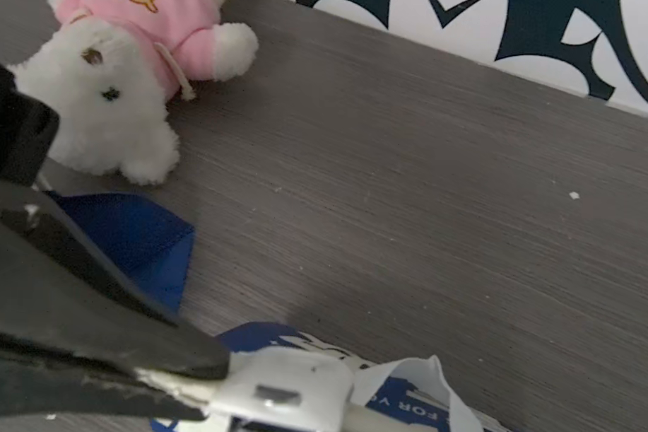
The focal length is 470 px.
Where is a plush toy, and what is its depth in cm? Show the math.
Position in the image: (143, 36)
Edges: (49, 2), (256, 45)
Span in pixels = √((256 − 49)² + (45 − 2)²) = 211 px
Real span ≈ 19.5 cm
Distance = focal length × real span / span in pixels = 470 × 19.5 / 211 = 43.4 cm
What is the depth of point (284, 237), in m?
0.415
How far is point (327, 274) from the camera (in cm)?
39.6
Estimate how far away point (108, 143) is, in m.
0.402
